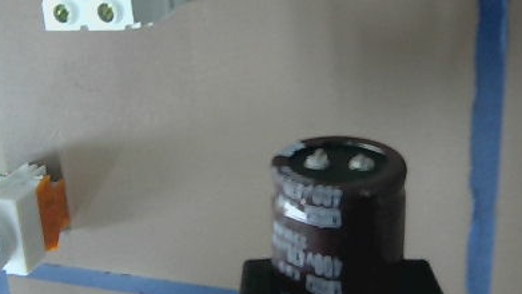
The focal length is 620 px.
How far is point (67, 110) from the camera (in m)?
0.279
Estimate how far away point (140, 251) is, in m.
0.290
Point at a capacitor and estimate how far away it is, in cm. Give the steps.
Pixel: (338, 238)
Edge pixels: (273, 265), (398, 265)
Apparent span = 398 - 273 = 125 px
Real span: about 2.8 cm
Distance from the camera = focal length * real span / apparent span = 620 * 2.8 / 125 = 13.9 cm
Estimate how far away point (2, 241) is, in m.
0.257
